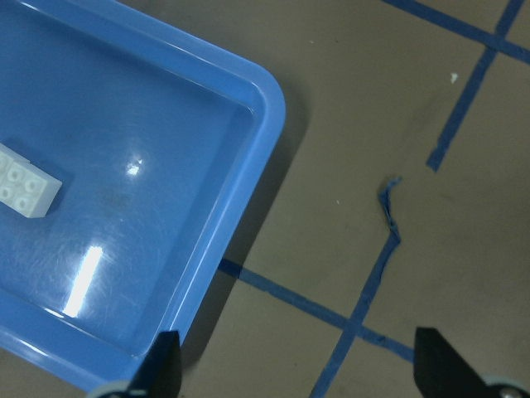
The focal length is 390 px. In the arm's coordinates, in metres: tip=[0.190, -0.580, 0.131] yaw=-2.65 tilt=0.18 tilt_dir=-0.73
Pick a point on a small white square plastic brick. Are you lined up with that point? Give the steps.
Small white square plastic brick: at (28, 190)
Where the gripper would land: (294, 284)
Offset right in the picture ~ -0.199 m
Offset up in the picture ~ 0.076 m
Picture right, in the arm's axes = (cos(yaw), sin(yaw)) = (cos(-2.65), sin(-2.65)) = (-0.882, -0.472)
Picture up, in the arm's axes = (-sin(yaw), cos(yaw)) = (0.472, -0.882)
Move = offset right * picture right + offset up * picture up = -0.199 * (-0.882, -0.472) + 0.076 * (0.472, -0.882) = (0.211, 0.027) m
Goal = tip + move = (0.190, -0.580) + (0.211, 0.027) = (0.401, -0.553) m
Length of the move = sqrt(0.211**2 + 0.027**2) = 0.213 m
Lined up (within 0.02 m)? 0.213 >= 0.02, so no
